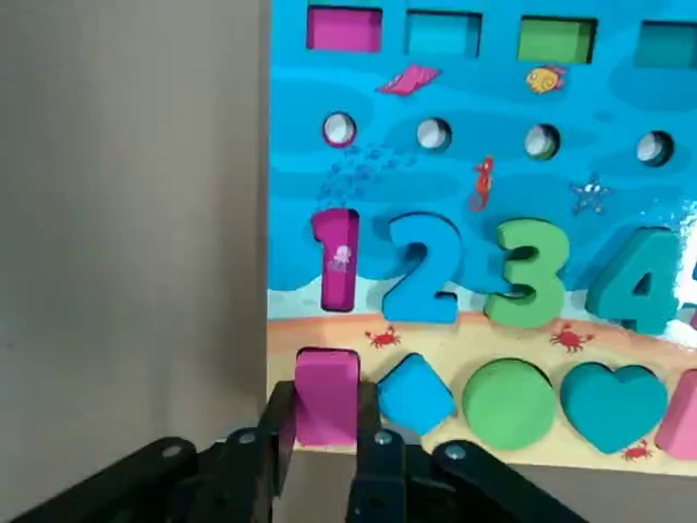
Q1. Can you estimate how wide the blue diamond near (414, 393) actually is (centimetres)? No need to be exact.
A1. 3 cm

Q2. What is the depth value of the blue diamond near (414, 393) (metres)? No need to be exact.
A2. 0.17 m

